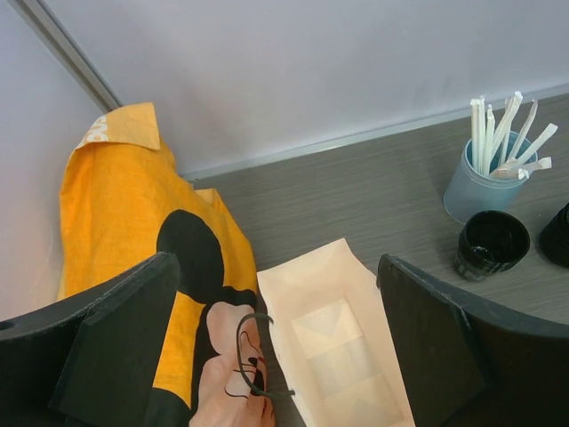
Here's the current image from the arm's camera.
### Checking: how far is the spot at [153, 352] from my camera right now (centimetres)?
11.9 cm

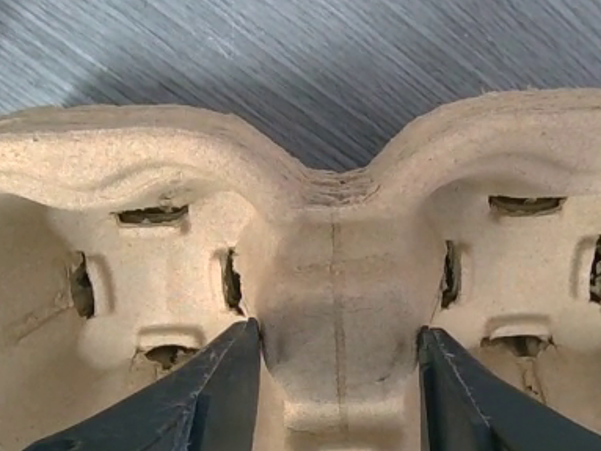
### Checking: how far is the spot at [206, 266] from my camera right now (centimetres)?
18.1 cm

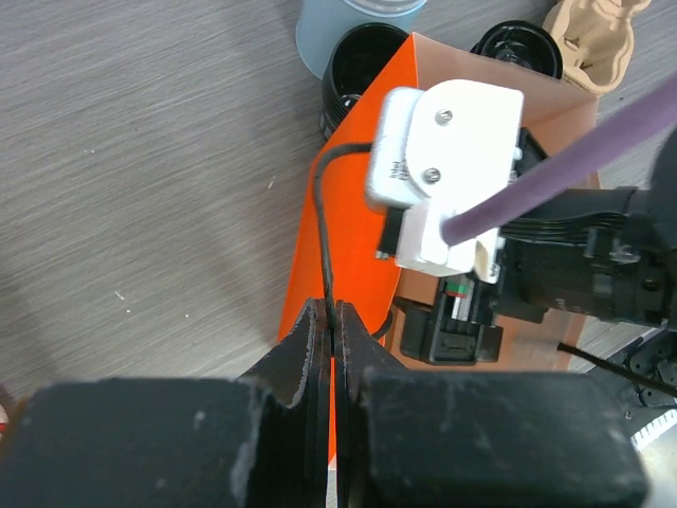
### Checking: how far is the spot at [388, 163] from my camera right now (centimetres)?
13.1 cm

